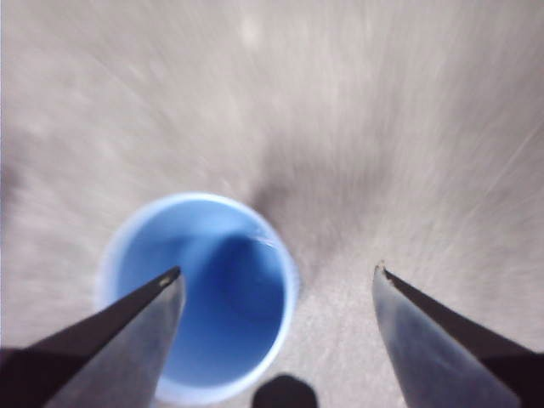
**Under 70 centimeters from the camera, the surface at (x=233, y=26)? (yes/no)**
yes

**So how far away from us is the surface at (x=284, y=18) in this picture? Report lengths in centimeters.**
27.9 centimeters

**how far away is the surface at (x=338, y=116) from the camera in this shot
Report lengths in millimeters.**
263 millimeters

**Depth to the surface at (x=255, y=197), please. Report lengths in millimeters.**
269 millimeters

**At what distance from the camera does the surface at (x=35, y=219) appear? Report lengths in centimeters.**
30.6 centimeters

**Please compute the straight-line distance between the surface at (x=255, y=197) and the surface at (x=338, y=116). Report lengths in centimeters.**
8.1 centimeters

